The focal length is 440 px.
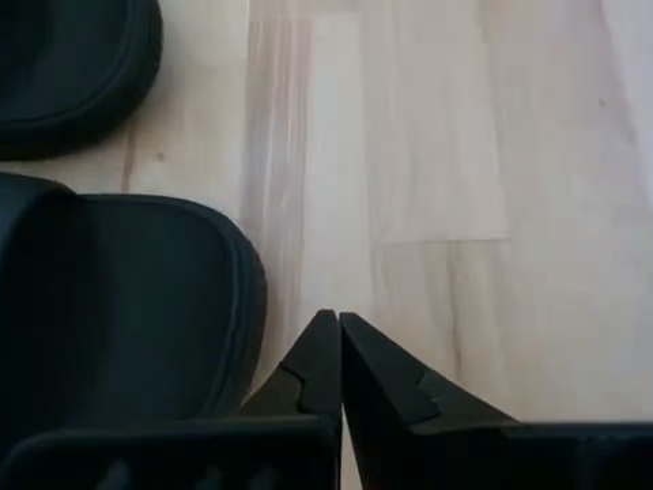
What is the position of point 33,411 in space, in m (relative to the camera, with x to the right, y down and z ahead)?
(-0.074, 0.042, 0.105)

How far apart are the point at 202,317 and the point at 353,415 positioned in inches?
1.93

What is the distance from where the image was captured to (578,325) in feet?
0.45

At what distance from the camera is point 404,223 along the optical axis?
0.15m

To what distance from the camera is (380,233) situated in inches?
5.88

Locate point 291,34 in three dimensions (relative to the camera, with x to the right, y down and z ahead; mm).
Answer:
(-14, -85, 177)

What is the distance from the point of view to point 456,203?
151mm

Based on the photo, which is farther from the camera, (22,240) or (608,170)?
(608,170)

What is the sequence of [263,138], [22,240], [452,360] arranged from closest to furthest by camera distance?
[22,240]
[452,360]
[263,138]

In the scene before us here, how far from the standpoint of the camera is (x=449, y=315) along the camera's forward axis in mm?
140

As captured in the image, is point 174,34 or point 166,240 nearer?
point 166,240

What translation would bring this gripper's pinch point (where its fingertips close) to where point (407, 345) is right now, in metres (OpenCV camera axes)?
(0.022, 0.011, 0.028)

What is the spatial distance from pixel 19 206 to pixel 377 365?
0.10 m

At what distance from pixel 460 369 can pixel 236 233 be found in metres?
0.08

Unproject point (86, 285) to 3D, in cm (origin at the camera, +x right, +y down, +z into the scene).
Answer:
(-6.6, 1.1, 11.6)

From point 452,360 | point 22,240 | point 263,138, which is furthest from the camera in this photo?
point 263,138

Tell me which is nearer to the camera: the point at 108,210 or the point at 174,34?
the point at 108,210

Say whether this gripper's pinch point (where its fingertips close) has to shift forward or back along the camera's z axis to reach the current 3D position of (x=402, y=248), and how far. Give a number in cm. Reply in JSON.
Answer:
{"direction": "forward", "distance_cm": 3.7}

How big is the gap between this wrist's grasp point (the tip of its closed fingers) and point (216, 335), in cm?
3.2

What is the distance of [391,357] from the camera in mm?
79

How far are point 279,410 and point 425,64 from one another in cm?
14.9

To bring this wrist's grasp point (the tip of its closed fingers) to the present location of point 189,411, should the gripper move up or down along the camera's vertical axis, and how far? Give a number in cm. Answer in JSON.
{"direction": "down", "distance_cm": 2.2}

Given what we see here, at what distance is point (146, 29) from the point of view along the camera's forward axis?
150 mm

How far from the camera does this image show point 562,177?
15.2cm

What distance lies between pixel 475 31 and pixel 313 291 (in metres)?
0.12

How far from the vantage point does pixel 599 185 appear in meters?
0.15
